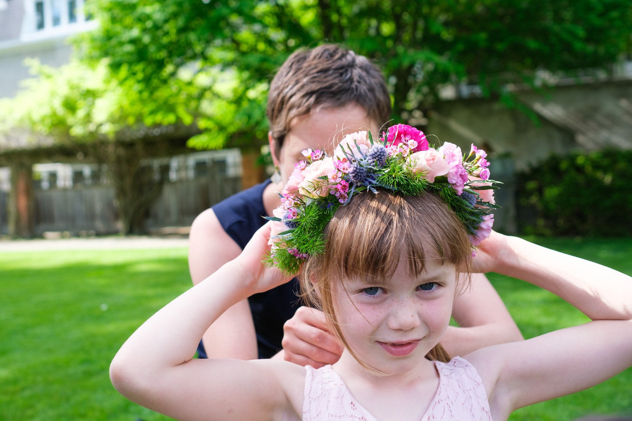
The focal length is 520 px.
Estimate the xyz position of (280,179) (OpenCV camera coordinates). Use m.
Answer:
(-0.14, -0.13, 2.14)

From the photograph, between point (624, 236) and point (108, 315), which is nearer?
point (108, 315)

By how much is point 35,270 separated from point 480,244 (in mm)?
9687

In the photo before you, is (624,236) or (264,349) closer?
(264,349)

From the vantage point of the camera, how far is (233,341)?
6.31 ft

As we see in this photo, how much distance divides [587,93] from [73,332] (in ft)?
36.8

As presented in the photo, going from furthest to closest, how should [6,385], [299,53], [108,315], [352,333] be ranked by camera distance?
[108,315] → [6,385] → [299,53] → [352,333]

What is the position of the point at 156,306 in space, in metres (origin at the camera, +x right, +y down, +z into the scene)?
(-1.88, 1.13, 6.16)

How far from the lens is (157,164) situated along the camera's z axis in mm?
14820

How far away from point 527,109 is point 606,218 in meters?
2.47

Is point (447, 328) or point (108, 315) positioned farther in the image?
point (108, 315)

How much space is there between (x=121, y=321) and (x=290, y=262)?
15.9 feet

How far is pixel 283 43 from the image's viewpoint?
9195 millimetres

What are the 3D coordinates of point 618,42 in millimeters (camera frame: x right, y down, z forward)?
(5229, -2905, 9055)

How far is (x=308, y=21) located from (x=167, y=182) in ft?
22.2

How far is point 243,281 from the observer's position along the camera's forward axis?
60.2 inches

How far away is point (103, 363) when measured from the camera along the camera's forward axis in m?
4.57

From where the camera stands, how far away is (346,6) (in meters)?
9.72

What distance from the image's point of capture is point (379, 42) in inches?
347

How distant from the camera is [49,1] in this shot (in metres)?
23.5

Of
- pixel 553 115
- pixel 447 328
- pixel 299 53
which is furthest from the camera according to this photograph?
pixel 553 115

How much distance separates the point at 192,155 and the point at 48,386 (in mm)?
12022

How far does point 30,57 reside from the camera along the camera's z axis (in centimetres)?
2355
